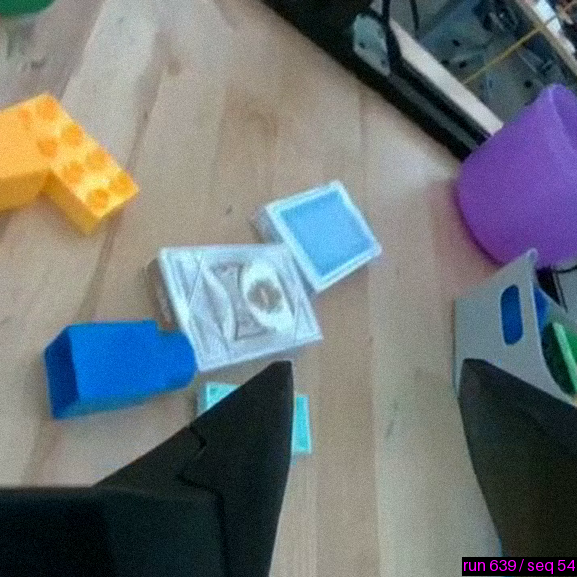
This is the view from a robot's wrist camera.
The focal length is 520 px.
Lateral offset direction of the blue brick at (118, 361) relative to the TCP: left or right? left
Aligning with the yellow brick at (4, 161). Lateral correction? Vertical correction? left by 0.144 m / up by 0.031 m
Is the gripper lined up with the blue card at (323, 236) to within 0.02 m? no
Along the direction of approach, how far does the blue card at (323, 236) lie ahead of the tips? 0.249 m
